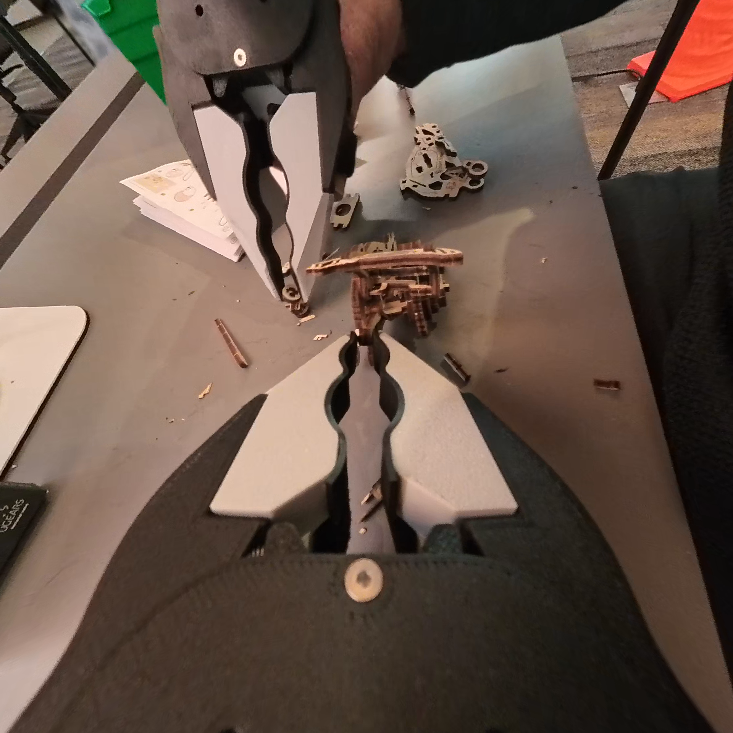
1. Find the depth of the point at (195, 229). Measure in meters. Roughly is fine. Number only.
0.27
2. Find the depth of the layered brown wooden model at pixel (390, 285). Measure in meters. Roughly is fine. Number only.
0.13
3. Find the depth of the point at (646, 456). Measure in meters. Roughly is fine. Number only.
0.13
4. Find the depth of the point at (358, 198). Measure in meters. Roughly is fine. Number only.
0.25
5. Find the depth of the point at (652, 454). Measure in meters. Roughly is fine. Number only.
0.13
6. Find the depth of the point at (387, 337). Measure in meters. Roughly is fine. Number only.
0.13
